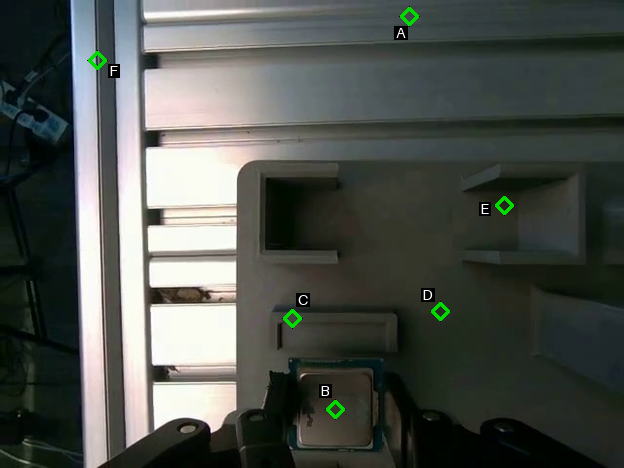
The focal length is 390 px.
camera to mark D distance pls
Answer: ~18.4 centimeters
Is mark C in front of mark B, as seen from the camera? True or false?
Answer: False
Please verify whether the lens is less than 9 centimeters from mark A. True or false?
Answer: False
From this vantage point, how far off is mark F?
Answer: ~19.4 centimeters
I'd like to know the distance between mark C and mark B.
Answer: ~4.7 centimeters
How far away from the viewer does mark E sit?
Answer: ~18.2 centimeters
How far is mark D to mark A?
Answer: ~14.7 centimeters
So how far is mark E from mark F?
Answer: ~21.4 centimeters
